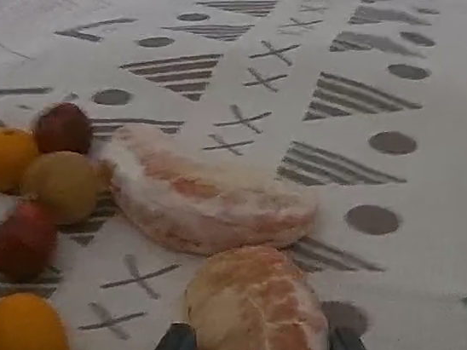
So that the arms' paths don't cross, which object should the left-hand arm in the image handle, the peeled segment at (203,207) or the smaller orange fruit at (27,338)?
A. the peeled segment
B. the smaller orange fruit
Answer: B
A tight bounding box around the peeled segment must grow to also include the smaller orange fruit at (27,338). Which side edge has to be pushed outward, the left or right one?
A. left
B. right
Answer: A
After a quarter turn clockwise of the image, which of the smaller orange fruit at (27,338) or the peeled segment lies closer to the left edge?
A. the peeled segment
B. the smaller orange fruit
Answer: B
